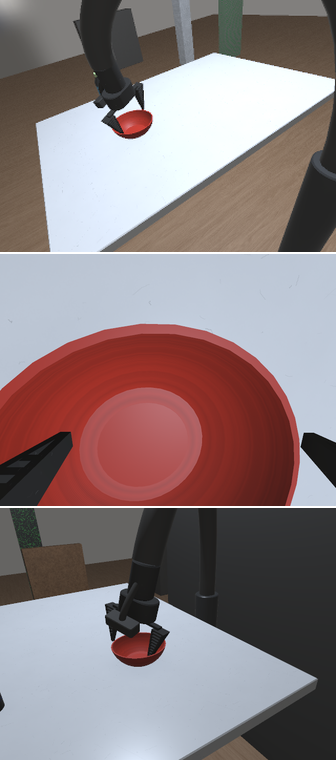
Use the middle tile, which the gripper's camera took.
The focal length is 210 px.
Prompt: Find the distance between the bowl @ [156, 421] and the camera. In metres, please. Round it.
Response: 0.11 m

Prompt: From the camera, how far is the point at [240, 263] in metres? Round it.
Response: 0.11 m

Prompt: What's the distance to the point at [298, 377] from the camera position in metres? Round it.
Response: 0.14 m

Prompt: Tell me the distance from the camera to the point at [174, 354]. In metres, please. Round it.
Response: 0.09 m

Prompt: What's the distance from my viewpoint to the point at [77, 435] in metres? Round it.
Response: 0.10 m

